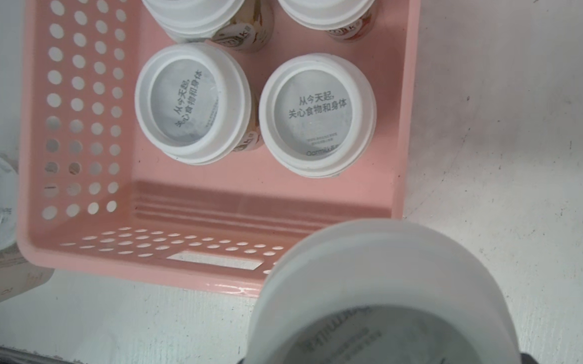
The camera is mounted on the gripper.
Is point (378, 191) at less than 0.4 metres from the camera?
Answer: yes
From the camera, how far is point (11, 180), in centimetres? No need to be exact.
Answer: ~31 centimetres
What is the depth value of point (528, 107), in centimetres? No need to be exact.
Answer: ~23 centimetres
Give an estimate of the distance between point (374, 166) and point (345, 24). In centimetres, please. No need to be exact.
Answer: ~10 centimetres
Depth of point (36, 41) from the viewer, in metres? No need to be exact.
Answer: ~0.27 metres
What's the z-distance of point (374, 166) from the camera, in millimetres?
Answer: ~264 millimetres
